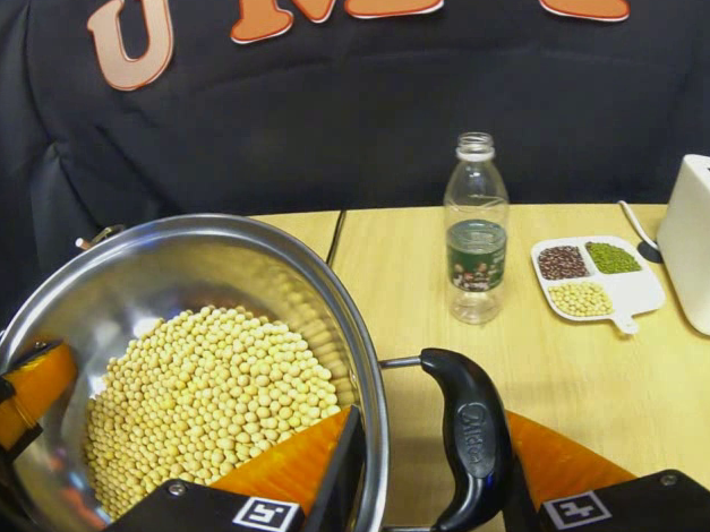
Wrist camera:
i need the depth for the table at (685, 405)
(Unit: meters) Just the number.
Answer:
0.210
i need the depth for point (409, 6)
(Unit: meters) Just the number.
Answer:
0.415
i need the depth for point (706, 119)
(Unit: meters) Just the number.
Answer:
0.382
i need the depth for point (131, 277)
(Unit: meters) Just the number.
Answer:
0.221
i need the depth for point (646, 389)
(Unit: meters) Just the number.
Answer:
0.245
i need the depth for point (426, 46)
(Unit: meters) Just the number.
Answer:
0.464
